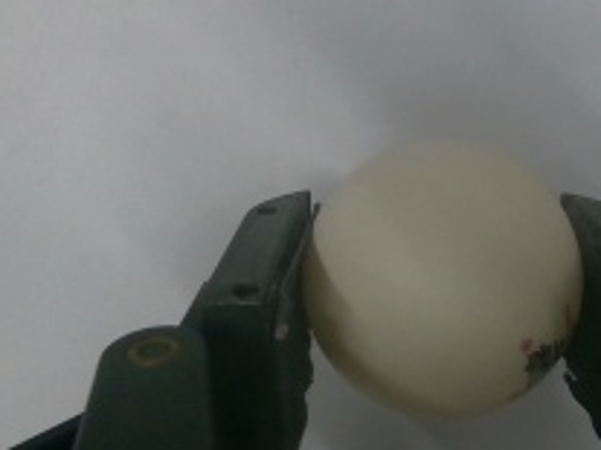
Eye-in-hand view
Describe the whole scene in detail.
A dark gripper holds a smooth, cream-coloured ball between its two jaws. The ball has a small patch of dark and reddish marks near its lower right edge. Behind it is a plain, pale grey background with soft shading.
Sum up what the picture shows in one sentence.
A cream-coloured ball is gripped between two dark jaws against a plain, pale background.
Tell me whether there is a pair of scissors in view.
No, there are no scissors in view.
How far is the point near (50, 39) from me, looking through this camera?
13.6cm.
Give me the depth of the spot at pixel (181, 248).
12.9cm.
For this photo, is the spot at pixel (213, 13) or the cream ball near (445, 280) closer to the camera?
The cream ball near (445, 280).
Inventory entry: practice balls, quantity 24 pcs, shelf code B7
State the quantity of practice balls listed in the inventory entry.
The entry lists 24 pcs of practice balls.
